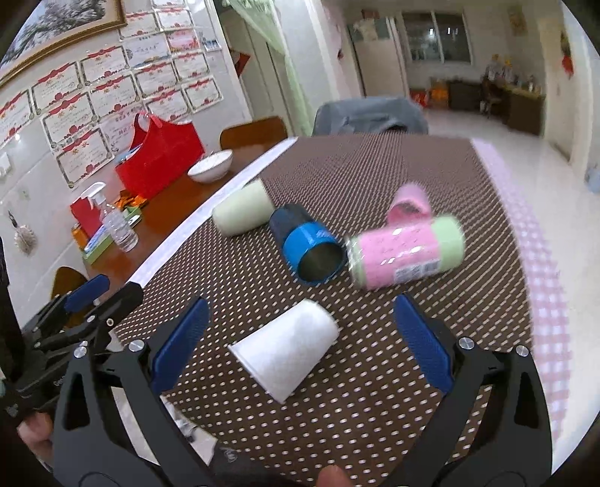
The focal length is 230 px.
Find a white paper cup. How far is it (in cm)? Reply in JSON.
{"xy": [284, 352], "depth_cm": 16.8}
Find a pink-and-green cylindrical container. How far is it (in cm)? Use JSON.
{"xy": [405, 255], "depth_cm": 21.5}
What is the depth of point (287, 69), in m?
1.910
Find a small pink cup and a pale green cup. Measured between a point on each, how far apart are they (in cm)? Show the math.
Small pink cup: at (408, 202), depth ≈ 27.7 cm
Pale green cup: at (244, 213), depth ≈ 38.2 cm
Difference in the image plane ≈ 23.5 cm
Depth difference = 38.2 - 27.7 = 10.5 cm
Total distance = √(difference in the image plane² + depth difference²) = √(23.5² + 10.5²) = 25.7 cm
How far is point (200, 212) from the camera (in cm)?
53.5
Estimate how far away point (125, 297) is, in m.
0.117
